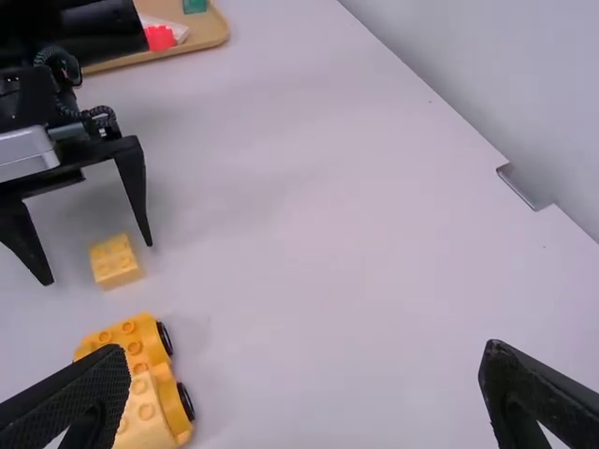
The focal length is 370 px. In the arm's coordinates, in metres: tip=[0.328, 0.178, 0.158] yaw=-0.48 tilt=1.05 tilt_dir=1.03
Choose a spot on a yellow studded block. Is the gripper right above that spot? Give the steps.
Yellow studded block: at (115, 267)
Going straight down, the gripper lands at: (274, 433)
Offset right in the picture ~ -0.132 m
Offset up in the picture ~ 0.113 m
Picture right, in the arm's axes = (cos(yaw), sin(yaw)) = (cos(-0.48), sin(-0.48)) = (0.887, -0.462)
Picture up, in the arm's axes = (-sin(yaw), cos(yaw)) = (0.462, 0.887)
Move = offset right * picture right + offset up * picture up = -0.132 * (0.887, -0.462) + 0.113 * (0.462, 0.887) = (-0.065, 0.161) m
Goal = tip + move = (0.328, 0.178) + (-0.065, 0.161) = (0.263, 0.339) m
Length of the move = sqrt((-0.065)**2 + 0.161**2) = 0.174 m
Lined up (within 0.02 m)? 0.174 >= 0.02, so no
